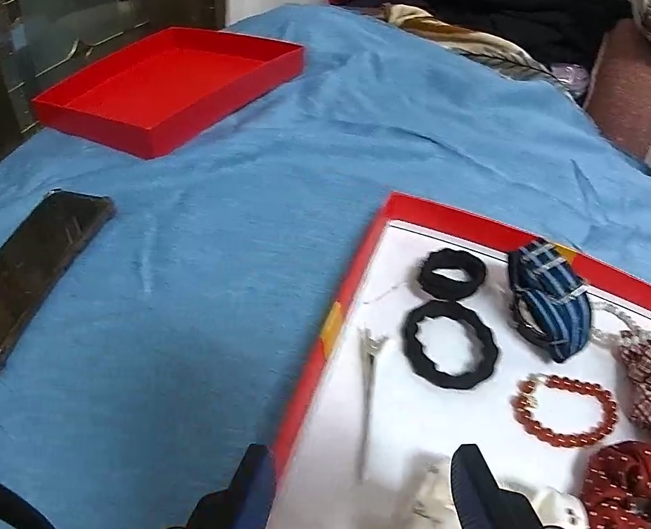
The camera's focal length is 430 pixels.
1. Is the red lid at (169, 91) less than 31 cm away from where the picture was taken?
no
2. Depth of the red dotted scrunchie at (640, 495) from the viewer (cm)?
15.4 cm
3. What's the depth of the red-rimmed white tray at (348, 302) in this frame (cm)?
24.6 cm
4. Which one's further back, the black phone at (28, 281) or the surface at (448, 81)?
the surface at (448, 81)
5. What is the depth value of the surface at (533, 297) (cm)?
21.8 cm
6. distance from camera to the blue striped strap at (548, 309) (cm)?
21.3 cm
